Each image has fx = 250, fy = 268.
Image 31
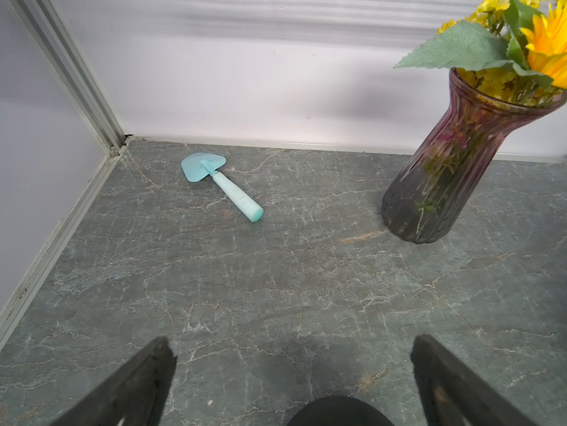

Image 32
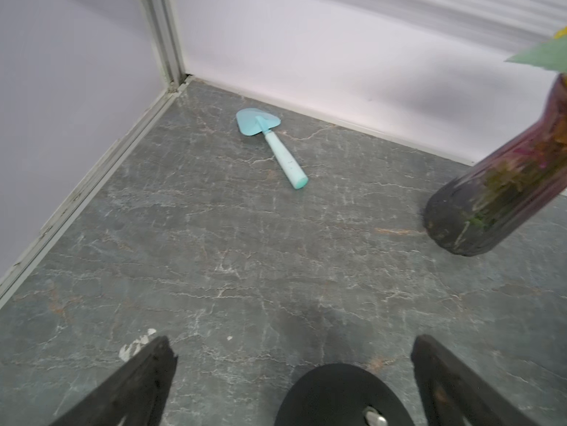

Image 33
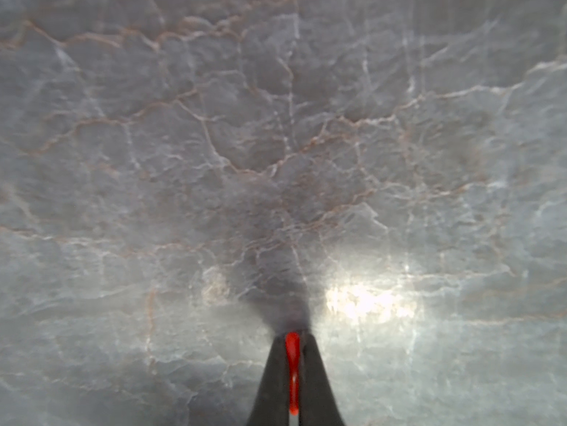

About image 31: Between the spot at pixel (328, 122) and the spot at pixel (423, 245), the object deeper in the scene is the spot at pixel (328, 122).
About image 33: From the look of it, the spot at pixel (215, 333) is 9.9 cm from the camera.
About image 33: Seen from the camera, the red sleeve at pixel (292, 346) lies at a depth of 9.3 cm.
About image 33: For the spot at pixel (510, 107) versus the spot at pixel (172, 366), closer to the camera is the spot at pixel (510, 107).
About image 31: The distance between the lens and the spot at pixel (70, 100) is 43.0 cm.
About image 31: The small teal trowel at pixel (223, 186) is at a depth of 39.9 cm.
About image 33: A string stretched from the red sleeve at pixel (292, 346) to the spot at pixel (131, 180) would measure 7.8 cm.
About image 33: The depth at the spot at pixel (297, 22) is 6.3 cm.
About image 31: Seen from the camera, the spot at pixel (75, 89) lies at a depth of 42.4 cm.
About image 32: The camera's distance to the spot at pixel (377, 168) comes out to 43.3 cm.
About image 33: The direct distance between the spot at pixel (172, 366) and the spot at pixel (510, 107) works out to 14.8 cm.
